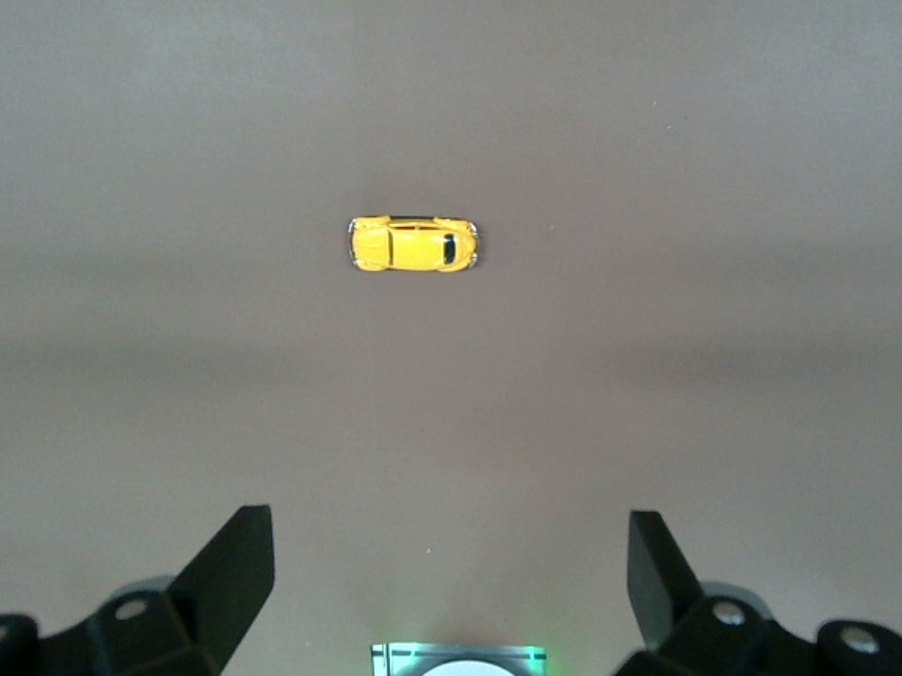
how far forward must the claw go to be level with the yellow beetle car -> 34.9 centimeters
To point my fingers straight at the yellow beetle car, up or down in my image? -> Up
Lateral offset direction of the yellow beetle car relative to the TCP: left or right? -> Left
